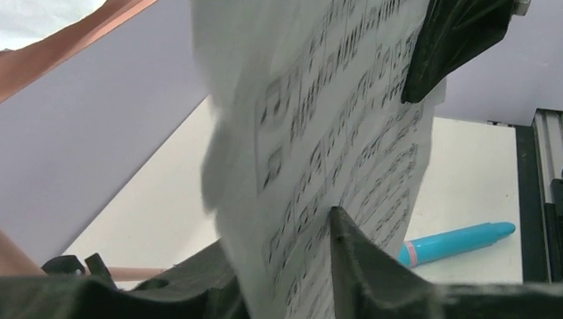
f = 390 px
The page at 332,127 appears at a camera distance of 13 cm.
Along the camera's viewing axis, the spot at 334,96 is 12 cm out.
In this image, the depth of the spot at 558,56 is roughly 67 cm.
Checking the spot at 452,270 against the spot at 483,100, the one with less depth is the spot at 452,270.
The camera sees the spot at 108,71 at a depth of 70 cm.
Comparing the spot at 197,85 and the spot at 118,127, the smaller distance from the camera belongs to the spot at 118,127.
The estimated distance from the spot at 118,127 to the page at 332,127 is 69 cm.
